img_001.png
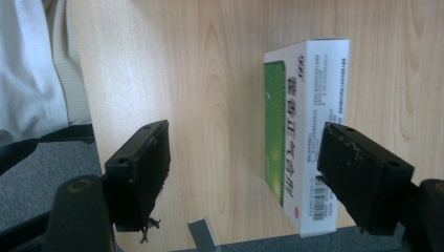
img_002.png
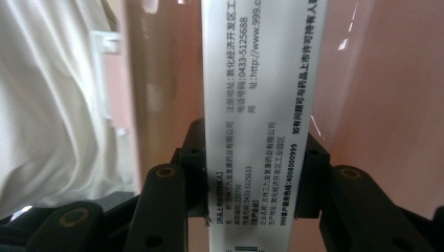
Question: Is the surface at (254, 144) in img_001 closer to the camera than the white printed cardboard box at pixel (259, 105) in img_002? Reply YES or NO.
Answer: NO

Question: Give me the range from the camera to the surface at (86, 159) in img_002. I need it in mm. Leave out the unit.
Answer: 281

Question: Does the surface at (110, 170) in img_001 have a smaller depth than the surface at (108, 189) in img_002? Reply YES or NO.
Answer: YES

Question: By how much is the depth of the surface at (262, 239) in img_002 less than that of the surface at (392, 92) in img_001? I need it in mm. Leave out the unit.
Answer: 168

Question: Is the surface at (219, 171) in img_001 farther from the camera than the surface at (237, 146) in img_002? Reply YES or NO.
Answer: YES

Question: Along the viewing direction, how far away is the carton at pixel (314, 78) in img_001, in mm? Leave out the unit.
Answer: 148

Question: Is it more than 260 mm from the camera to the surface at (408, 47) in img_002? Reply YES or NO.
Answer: NO

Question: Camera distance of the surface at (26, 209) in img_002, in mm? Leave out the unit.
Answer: 369

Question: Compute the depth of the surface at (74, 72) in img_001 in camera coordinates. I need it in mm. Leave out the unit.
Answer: 252

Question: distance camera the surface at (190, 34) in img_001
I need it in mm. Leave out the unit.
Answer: 219

